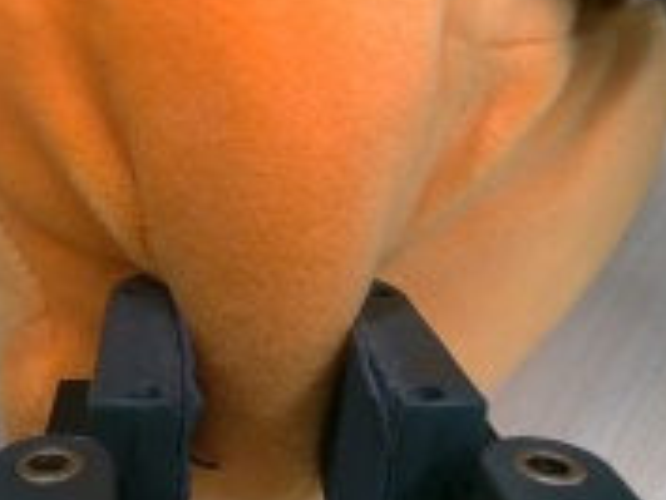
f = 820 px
**Question:** I need to know which is nearer the camera, point <618, 437> or point <39, 167>.
**Answer:** point <39, 167>

**Question:** Quick one: depth of point <393, 468>? Use centimetres.
**Answer:** 7.5

**Question:** What's the camera's distance to point <434, 178>? Use centimetres.
**Answer:** 10.8

**Question:** What is the depth value of point <212, 84>? Use centimetres.
**Answer:** 7.5

**Question:** Find the distance between point <212, 84> and point <321, 73>. Use centimetres.
**Answer:** 1.0

